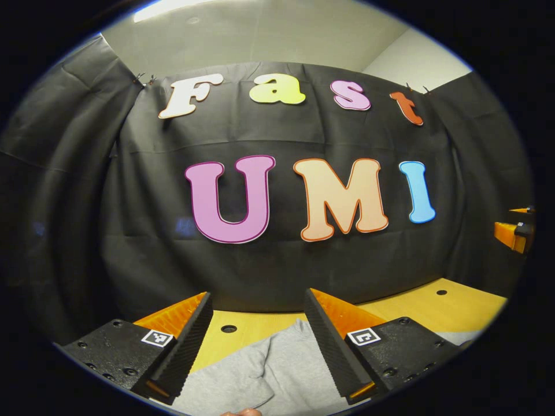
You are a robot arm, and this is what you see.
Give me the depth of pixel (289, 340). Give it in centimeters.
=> 40.2
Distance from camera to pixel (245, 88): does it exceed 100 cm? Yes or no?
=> no
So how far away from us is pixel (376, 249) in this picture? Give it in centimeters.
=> 57.7
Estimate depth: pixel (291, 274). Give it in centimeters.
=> 59.3
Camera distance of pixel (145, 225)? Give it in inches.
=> 21.9
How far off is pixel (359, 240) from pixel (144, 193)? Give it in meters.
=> 0.808
